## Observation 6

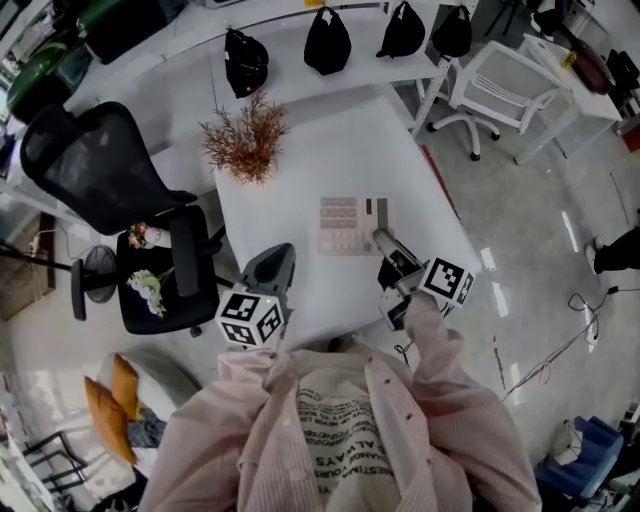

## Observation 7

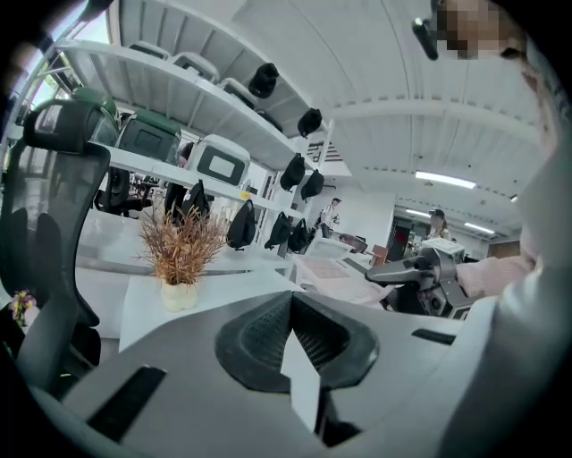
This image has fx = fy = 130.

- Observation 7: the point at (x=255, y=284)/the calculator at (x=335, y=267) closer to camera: the calculator at (x=335, y=267)
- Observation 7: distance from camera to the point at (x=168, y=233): 9.0 inches
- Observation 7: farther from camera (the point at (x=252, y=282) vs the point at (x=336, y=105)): the point at (x=336, y=105)
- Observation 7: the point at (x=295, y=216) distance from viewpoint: 40.4 inches
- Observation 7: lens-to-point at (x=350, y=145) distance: 99.5 inches
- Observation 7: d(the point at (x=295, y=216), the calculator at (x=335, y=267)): 32.1 inches
